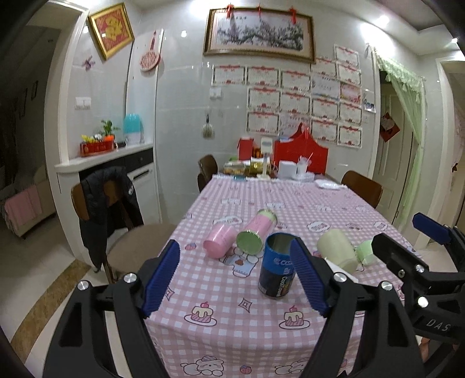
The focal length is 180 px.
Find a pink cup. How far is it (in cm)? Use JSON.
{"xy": [221, 236], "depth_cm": 39.3}
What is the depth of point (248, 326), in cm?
23.4
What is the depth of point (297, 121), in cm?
134.4
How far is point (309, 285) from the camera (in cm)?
7.9
